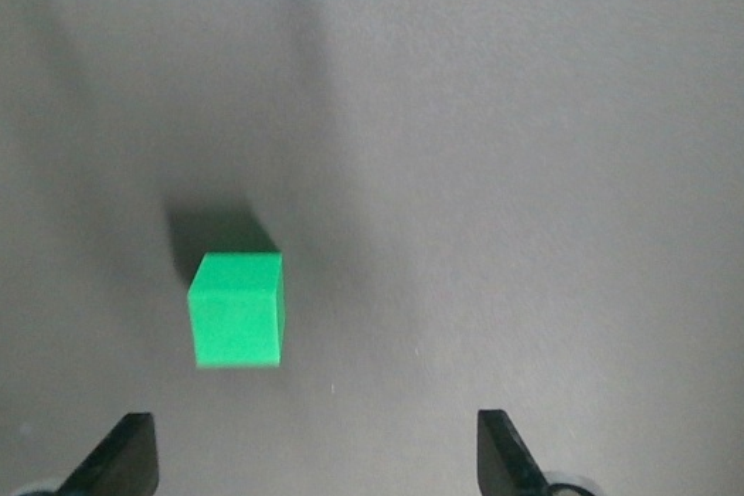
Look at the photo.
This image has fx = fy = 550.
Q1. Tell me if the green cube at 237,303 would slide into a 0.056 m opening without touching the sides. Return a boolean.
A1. true

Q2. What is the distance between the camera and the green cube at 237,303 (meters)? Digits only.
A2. 0.220

